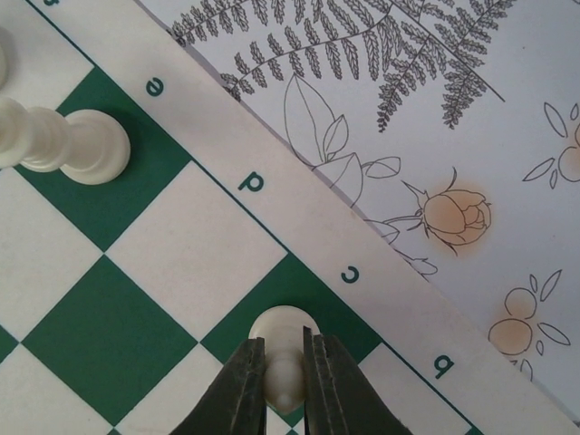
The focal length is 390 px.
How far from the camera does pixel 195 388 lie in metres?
0.112

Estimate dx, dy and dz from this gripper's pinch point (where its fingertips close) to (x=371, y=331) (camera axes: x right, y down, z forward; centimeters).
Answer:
(2.3, -0.2, 1.6)

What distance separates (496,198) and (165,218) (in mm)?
93

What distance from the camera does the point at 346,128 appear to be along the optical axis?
0.108 metres

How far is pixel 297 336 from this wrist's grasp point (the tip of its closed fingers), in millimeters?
9

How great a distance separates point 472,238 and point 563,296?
0.032m

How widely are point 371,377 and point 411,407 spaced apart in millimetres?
15

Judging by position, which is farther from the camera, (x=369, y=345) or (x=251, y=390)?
(x=369, y=345)

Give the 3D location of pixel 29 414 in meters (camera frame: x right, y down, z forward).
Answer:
(-0.077, 0.058, 0.112)

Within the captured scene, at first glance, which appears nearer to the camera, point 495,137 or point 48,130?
point 48,130

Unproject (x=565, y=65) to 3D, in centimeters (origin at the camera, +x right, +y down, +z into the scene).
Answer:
(7.6, -4.2, 10.8)

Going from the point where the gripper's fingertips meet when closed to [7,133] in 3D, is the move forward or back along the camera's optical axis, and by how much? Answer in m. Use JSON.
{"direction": "back", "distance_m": 0.027}

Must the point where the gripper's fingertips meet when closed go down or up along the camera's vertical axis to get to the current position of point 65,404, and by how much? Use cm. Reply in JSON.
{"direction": "down", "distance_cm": 2.0}

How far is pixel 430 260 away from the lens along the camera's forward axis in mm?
111

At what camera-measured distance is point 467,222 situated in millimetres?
110

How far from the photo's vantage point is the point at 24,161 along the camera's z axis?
0.076 meters

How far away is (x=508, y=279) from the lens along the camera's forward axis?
11.2cm

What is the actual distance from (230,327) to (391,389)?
0.050m

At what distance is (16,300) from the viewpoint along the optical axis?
4.32 inches

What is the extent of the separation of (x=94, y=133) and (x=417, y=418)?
0.118 meters

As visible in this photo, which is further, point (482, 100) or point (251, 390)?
point (482, 100)

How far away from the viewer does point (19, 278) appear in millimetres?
109

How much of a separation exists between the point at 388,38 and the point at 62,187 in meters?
0.100

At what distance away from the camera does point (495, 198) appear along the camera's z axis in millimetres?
110

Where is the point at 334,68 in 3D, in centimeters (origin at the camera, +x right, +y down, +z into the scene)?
(1.2, -4.1, 10.7)
